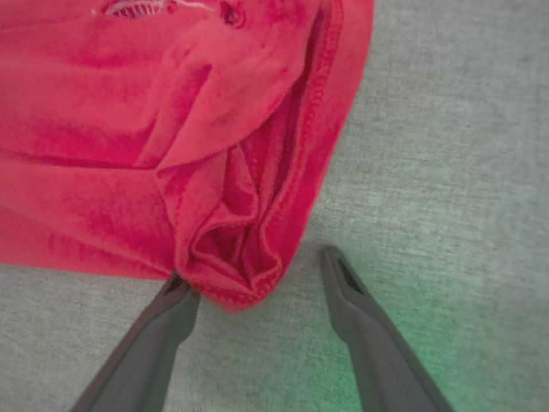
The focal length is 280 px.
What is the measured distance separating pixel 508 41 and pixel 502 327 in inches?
3.83

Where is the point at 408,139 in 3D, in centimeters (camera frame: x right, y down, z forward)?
(4.6, -2.3, 9.9)

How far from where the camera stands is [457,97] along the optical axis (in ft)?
0.326

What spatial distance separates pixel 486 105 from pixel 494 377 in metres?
0.089

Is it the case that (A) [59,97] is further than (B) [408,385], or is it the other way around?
(A) [59,97]

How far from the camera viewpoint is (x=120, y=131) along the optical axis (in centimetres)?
9.6

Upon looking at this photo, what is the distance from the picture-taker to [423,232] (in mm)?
97

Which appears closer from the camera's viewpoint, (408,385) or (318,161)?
(408,385)

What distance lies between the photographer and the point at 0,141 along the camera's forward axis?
10.0cm

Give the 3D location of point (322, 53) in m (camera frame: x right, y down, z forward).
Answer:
(0.016, -0.050, 0.092)

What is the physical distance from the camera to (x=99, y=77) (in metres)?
0.098

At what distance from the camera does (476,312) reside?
3.69 inches

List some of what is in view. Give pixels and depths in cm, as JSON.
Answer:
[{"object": "bunched hem", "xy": [234, 252], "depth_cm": 9.2}]

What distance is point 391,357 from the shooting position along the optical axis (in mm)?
68

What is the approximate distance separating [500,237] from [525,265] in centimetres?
1.2

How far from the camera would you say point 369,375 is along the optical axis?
0.070m

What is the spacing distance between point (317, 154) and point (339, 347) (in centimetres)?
6.5

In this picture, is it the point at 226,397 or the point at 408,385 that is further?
the point at 226,397
